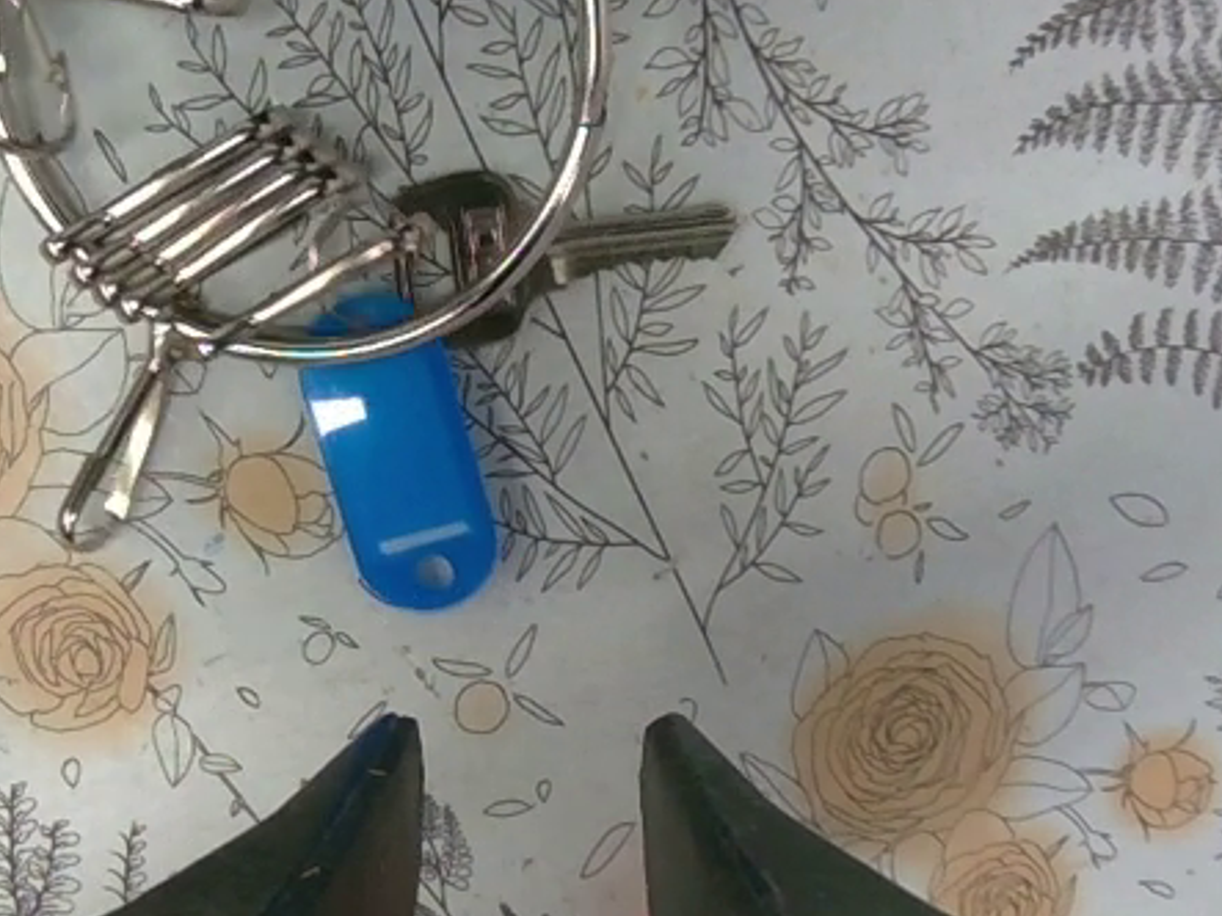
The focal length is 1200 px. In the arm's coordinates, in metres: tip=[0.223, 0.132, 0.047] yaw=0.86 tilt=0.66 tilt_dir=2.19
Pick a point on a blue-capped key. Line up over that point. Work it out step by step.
Blue-capped key: at (382, 406)
Going straight down, the gripper lands at: (481, 640)
Gap right in the image ≈ -0.015 m
Gap up in the image ≈ 0.039 m
Image right, in the arm's axes = (cos(yaw), sin(yaw)) = (cos(0.86), sin(0.86)) = (0.652, 0.758)
Image up, in the arm's axes = (-sin(yaw), cos(yaw)) = (-0.758, 0.652)
Move = gap right · image right + gap up · image up = -0.015 · (0.652, 0.758) + 0.039 · (-0.758, 0.652) = (-0.039, 0.014) m
New position = tip + move = (0.223, 0.132) + (-0.039, 0.014) = (0.184, 0.146) m
Length of the move = √((-0.039)² + 0.014²) = 0.041 m
Lined up to begin with (within 0.02 m)? 0.041 ≥ 0.02, so no
